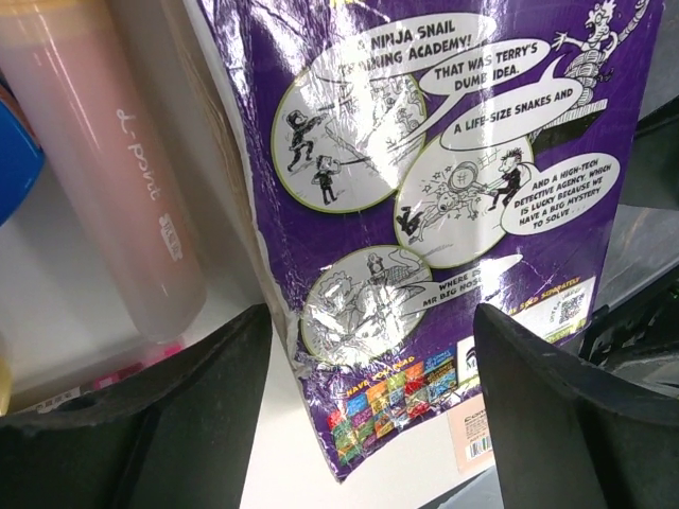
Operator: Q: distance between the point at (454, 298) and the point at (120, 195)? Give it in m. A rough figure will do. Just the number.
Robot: 0.10
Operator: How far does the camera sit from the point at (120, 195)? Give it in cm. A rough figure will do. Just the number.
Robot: 10
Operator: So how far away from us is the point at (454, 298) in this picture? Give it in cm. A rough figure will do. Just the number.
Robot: 15
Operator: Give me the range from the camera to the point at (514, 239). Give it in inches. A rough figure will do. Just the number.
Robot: 6
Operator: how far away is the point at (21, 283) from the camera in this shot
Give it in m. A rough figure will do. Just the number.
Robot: 0.12
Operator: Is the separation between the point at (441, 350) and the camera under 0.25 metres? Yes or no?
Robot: yes
